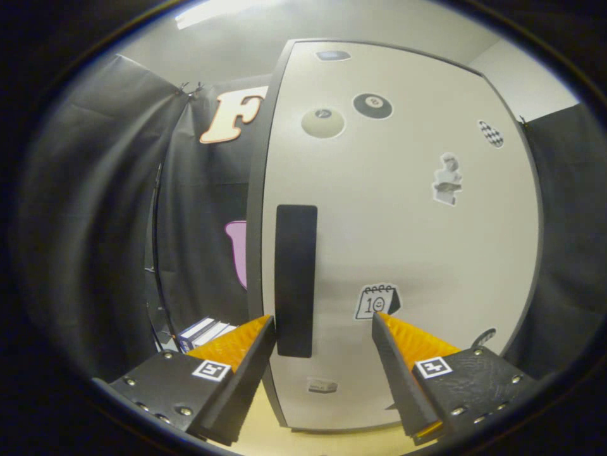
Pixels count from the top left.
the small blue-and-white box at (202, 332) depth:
43.1 cm.
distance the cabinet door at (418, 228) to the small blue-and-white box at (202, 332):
55.3 cm.
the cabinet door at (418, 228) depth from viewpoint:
15.1 cm.
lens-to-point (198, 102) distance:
69.1 cm.
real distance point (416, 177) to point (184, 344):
60.2 cm.
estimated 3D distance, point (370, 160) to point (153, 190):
82.0 cm.
